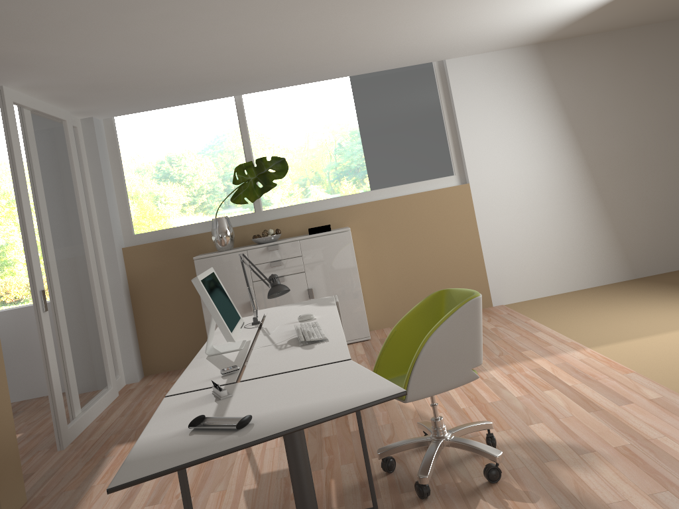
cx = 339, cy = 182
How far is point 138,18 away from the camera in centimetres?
339

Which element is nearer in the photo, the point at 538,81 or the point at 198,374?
the point at 198,374

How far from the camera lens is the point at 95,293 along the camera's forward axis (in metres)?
5.21

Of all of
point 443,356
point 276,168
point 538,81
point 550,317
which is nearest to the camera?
point 443,356

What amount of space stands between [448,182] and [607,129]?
5.83 feet

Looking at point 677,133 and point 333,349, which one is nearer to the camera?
point 333,349

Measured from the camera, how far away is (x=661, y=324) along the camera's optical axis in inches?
175

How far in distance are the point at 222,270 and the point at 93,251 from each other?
117cm

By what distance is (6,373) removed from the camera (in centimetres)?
577

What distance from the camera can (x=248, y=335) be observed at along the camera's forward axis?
3421mm

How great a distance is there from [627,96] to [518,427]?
4361 mm

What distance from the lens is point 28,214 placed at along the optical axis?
4.21m

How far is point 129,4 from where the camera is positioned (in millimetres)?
3167

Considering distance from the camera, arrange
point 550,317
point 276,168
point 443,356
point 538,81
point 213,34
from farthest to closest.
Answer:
point 538,81
point 276,168
point 550,317
point 213,34
point 443,356

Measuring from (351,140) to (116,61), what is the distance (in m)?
2.68

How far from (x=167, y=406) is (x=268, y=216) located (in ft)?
12.4

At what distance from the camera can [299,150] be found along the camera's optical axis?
613 cm

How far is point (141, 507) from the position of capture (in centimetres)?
301

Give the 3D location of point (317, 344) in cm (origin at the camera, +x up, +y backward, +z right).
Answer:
(-80, -288, -11)

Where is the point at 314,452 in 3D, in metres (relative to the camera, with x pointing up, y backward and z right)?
(-1.52, -3.28, -0.14)

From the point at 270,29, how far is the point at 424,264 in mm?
3072

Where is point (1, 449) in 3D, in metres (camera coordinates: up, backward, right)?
(-1.46, -3.20, -1.85)

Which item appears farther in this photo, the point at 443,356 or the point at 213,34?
the point at 213,34
